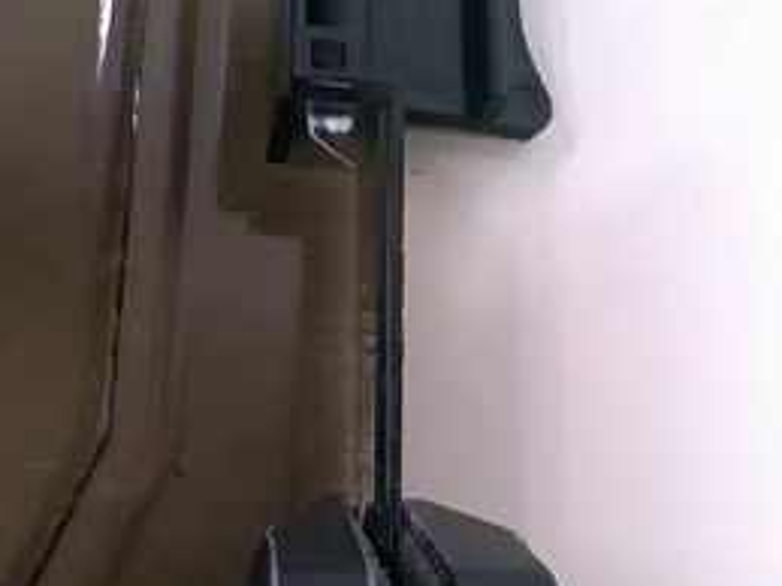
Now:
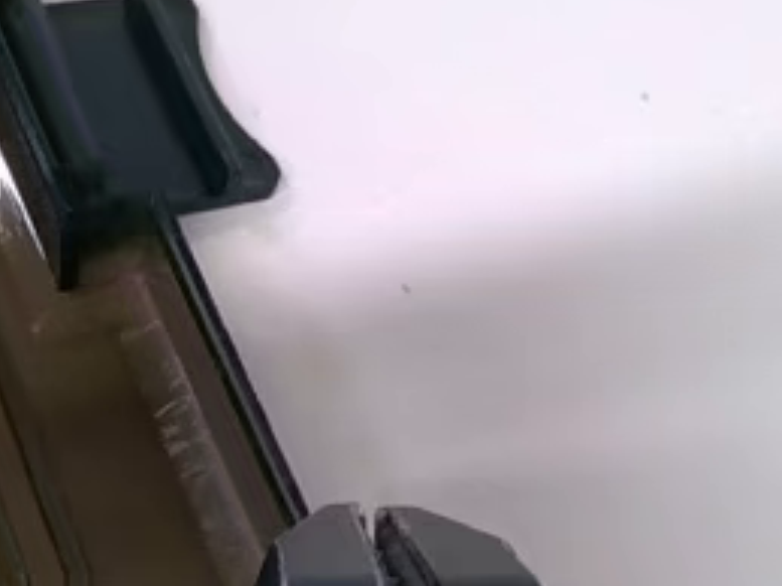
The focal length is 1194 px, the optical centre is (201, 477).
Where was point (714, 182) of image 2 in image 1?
out of view
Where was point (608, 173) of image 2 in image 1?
out of view
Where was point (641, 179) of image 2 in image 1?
out of view
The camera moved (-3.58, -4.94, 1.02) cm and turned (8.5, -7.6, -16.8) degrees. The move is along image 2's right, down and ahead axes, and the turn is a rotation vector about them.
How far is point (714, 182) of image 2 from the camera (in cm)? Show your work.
Match in image 1: out of view, so can't triangulate
Estimated depth ≈ 15.2 cm
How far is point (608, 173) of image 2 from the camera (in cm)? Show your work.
Match in image 1: out of view, so can't triangulate
Estimated depth ≈ 15.1 cm
